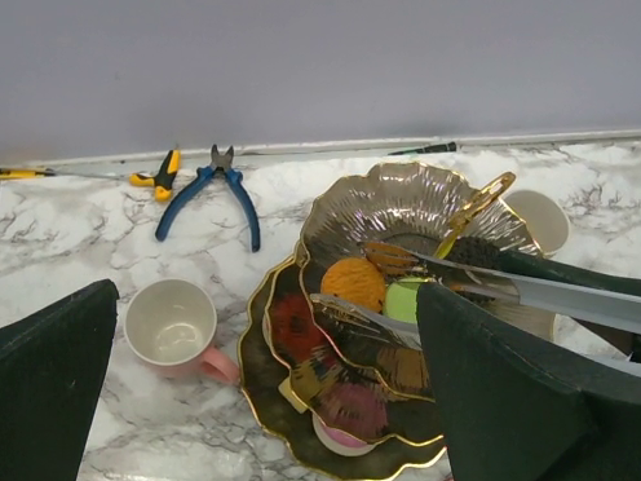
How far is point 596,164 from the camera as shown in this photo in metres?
0.746

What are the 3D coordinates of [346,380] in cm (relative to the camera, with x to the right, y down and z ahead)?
(2.6, 14.1, 51.4)

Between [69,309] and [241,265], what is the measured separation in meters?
0.476

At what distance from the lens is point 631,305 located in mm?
192

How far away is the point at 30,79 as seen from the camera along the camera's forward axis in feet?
1.679

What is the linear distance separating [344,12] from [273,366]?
14.54 inches

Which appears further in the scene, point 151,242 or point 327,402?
point 151,242

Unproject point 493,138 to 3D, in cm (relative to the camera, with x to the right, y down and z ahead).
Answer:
(24.6, -14.6, 73.8)

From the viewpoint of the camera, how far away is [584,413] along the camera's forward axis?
0.069m

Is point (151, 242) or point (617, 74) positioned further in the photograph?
point (617, 74)

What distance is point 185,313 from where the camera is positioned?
500 mm

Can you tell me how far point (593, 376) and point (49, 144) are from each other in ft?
2.139

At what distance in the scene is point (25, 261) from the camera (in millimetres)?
551

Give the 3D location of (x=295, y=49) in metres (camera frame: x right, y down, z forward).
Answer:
(-0.028, -0.207, 0.545)

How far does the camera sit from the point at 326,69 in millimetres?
578

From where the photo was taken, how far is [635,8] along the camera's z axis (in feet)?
1.899

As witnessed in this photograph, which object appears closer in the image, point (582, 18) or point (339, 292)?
point (339, 292)

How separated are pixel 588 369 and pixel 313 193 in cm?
57.3

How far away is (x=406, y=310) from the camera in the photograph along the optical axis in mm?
325

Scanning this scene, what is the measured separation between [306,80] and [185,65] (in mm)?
141

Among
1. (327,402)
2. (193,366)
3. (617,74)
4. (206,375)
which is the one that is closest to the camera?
(193,366)

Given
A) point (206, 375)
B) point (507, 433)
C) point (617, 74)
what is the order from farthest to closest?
point (617, 74), point (206, 375), point (507, 433)
